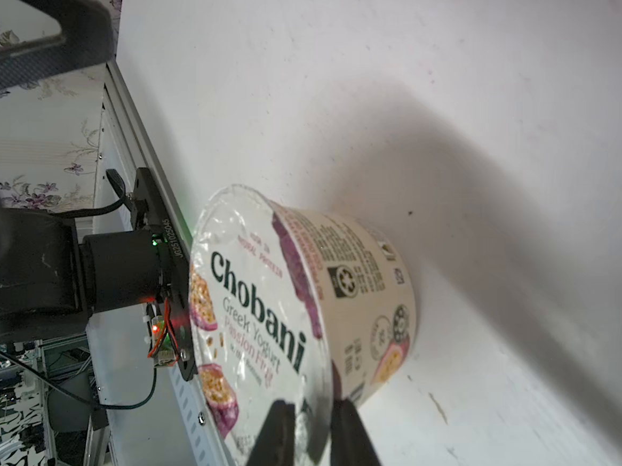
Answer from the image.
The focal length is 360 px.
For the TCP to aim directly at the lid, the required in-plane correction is 0.013m left and 0.006m up.
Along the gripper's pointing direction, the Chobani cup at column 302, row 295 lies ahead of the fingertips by 0.012m.
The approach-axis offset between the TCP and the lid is 0.020m.
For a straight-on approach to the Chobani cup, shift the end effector 0.000m right and 0.029m up.
